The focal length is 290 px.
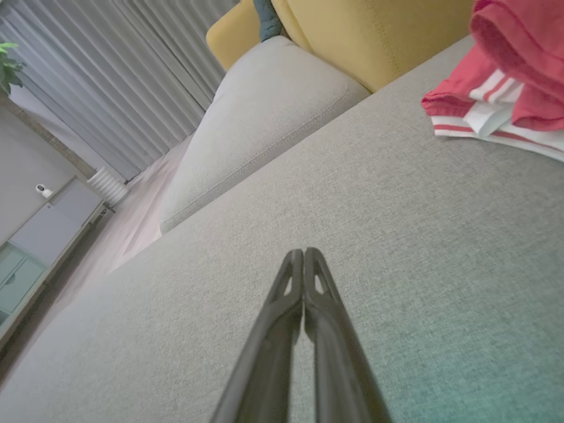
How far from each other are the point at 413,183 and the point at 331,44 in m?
0.717

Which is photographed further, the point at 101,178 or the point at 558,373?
the point at 101,178

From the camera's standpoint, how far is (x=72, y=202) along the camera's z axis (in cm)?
271.6

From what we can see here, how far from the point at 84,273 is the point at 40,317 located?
1.336ft

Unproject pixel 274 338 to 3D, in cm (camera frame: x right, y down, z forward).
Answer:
(-0.2, 3.0, 6.7)

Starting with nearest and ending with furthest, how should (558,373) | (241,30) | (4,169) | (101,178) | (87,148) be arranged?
1. (558,373)
2. (241,30)
3. (4,169)
4. (101,178)
5. (87,148)

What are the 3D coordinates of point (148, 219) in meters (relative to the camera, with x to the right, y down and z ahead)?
(-0.932, 0.060, 2.099)

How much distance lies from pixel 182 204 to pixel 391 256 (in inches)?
22.34

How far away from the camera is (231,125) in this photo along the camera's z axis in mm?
748

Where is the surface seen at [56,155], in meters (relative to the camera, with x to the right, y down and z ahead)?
(-2.404, -0.595, 3.250)

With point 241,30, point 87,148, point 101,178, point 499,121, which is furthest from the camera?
point 87,148

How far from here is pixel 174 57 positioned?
3342 mm

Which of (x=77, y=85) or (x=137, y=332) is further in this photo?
(x=77, y=85)

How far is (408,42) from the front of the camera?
0.450 m

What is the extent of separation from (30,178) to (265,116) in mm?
3221

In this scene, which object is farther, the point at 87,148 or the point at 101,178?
the point at 87,148

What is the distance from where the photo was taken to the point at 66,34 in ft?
10.356

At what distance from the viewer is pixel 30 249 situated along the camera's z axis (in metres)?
2.155

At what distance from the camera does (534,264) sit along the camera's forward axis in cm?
11.9

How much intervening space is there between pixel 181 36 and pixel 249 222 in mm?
3635

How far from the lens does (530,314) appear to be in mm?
108

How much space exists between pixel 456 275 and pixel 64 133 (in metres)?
4.298

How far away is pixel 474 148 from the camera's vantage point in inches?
7.23
